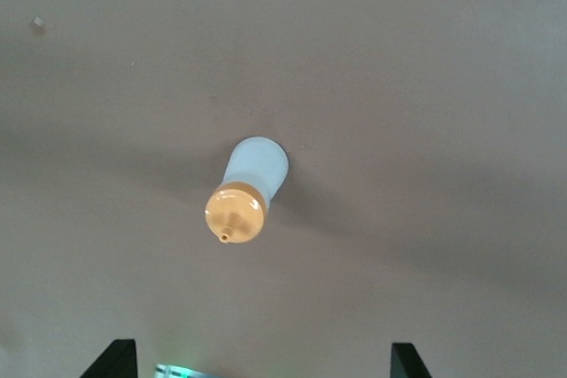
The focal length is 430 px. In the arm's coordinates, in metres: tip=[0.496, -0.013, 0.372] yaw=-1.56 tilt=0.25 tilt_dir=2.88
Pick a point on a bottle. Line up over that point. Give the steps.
Bottle: pixel (256, 170)
Where the gripper would land: (304, 134)
Offset right in the image ≈ -0.046 m
Offset up in the image ≈ -0.017 m
Image right, in the arm's axes = (cos(yaw), sin(yaw)) = (cos(-1.56), sin(-1.56)) = (0.011, -1.000)
Image up, in the arm's axes = (-sin(yaw), cos(yaw)) = (1.000, 0.011)
Move = offset right × image right + offset up × image up = -0.046 × (0.011, -1.000) + (-0.017) × (1.000, 0.011) = (-0.018, 0.046) m
Target = tip + move = (0.496, -0.013) + (-0.018, 0.046) = (0.478, 0.033) m
Length of the move = √((-0.018)² + 0.046²) = 0.049 m
Lined up before the move (within 0.02 m)? 0.049 ≥ 0.02, so no
